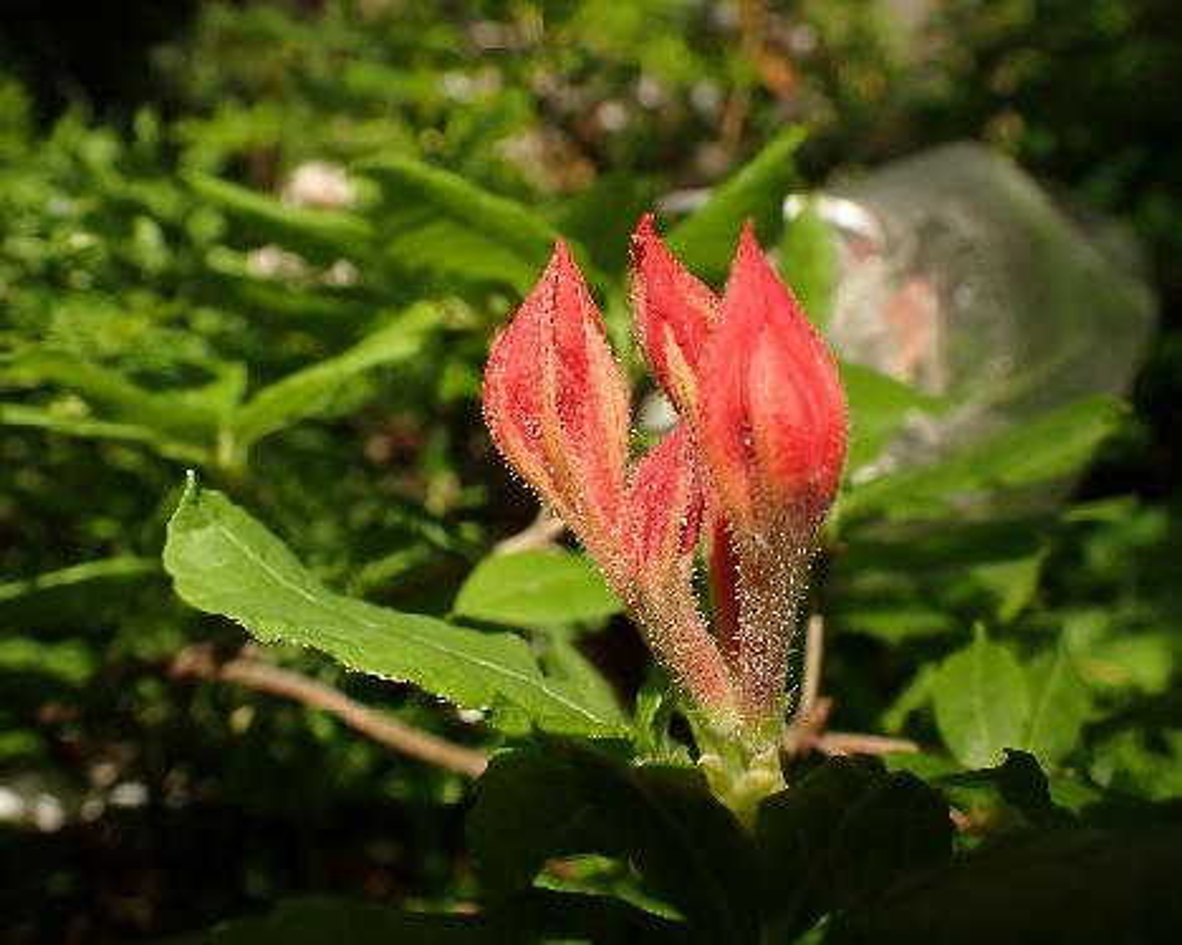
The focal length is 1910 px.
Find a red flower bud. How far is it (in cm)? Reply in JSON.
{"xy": [764, 473], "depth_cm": 13.7}
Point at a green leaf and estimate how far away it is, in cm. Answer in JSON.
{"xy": [347, 625], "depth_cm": 14.6}
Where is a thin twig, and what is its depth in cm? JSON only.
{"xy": [332, 706], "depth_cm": 20.6}
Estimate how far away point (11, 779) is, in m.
0.26
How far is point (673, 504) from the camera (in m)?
0.15
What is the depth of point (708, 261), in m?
0.20
